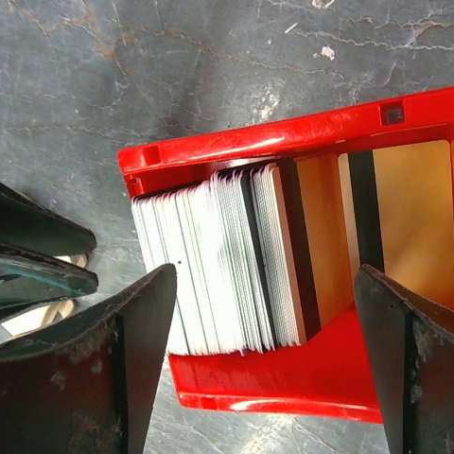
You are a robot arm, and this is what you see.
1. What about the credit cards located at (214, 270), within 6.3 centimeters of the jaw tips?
yep
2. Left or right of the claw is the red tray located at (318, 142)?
right
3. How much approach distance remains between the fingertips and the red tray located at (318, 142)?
Still 2.0 centimeters.
